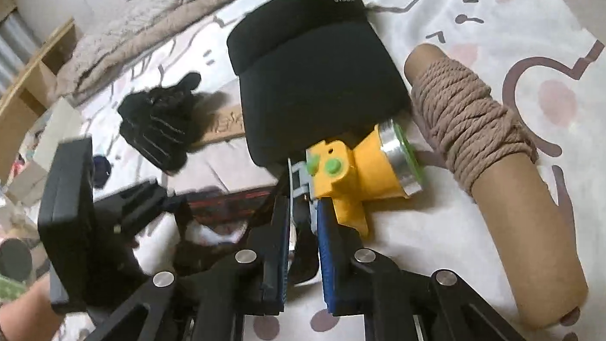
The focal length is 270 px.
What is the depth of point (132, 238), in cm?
17.2
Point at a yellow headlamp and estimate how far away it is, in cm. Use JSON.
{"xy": [357, 181], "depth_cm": 15.5}
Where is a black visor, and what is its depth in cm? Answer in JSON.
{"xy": [313, 76], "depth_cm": 21.8}
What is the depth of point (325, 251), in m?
0.083
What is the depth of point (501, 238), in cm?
11.0
